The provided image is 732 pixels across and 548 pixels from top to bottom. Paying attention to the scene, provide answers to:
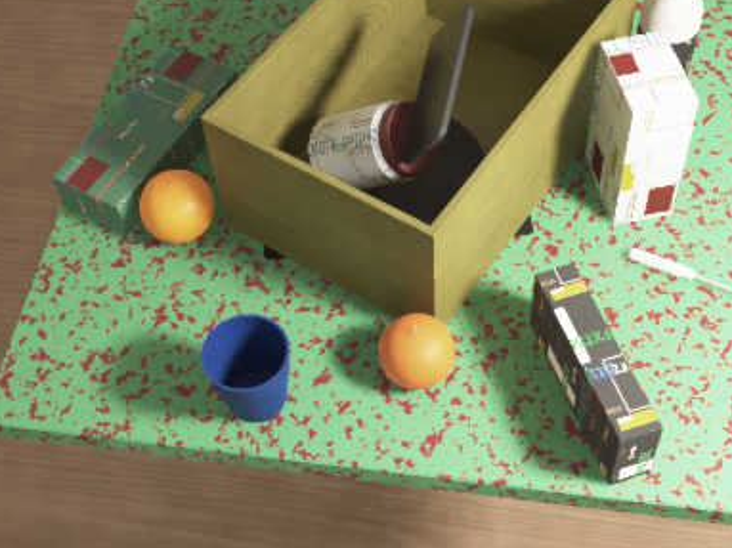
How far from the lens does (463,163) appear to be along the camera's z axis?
1235 millimetres

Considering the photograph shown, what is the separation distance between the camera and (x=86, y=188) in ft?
3.965

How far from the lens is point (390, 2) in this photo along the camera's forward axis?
1300 mm

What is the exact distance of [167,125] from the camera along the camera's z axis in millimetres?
1252

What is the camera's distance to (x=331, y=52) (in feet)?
4.057

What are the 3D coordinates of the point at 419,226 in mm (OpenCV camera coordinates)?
(46, -41, 1007)

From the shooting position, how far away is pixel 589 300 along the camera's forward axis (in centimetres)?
105.2

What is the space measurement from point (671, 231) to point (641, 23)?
21.4cm

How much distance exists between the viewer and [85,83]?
2.394 metres

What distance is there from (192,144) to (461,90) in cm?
30.8

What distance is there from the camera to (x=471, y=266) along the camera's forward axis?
1.129 metres

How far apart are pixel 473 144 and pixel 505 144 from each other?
17.5cm

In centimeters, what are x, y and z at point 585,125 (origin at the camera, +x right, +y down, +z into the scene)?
(23.1, -15.8, 124.3)
